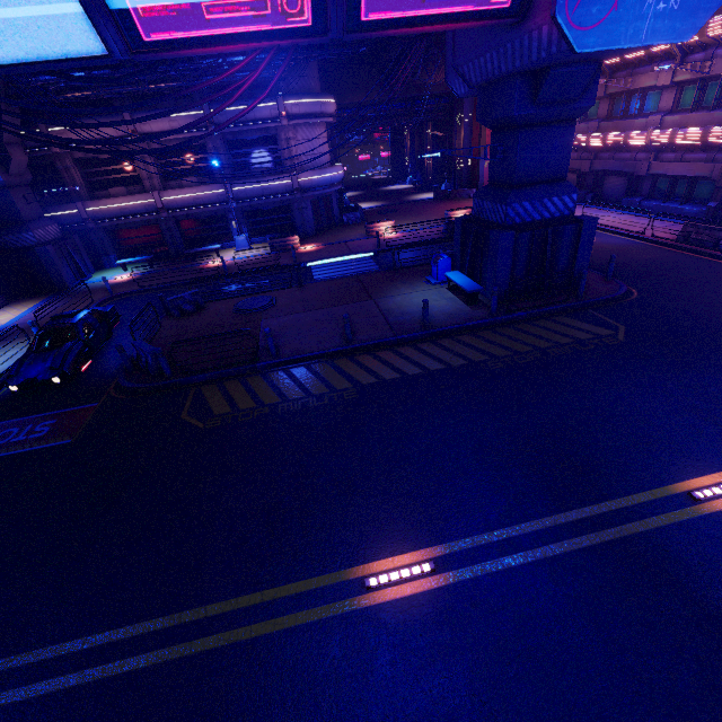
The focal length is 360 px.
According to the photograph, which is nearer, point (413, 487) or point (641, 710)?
point (641, 710)

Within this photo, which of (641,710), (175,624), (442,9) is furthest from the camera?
(442,9)

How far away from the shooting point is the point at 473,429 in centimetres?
885

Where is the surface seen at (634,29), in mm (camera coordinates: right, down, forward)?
(6672, -8076, 8805)

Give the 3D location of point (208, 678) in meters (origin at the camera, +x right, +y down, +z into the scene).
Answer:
(-2.19, 4.55, 5.18)

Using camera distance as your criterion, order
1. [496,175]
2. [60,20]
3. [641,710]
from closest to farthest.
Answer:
[641,710] < [60,20] < [496,175]

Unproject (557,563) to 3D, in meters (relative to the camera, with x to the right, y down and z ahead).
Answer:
(3.26, 3.35, 5.98)

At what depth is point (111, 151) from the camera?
365 inches

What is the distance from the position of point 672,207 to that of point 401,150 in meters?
45.0

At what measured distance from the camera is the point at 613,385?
31.8 feet

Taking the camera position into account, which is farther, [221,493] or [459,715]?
[221,493]

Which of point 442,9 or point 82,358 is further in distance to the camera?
point 82,358

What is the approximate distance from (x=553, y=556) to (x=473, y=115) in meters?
40.2

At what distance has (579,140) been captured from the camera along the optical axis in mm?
27188

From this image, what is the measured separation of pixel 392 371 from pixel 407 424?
2538 mm

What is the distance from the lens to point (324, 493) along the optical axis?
25.3 ft

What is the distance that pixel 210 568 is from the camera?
6582mm

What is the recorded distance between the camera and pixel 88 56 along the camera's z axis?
8.16 m

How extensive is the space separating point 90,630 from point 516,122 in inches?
668

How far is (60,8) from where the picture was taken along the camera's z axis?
7316mm

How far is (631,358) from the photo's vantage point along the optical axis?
1062 centimetres

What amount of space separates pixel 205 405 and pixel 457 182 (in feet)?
125

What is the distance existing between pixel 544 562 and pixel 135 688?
255 inches
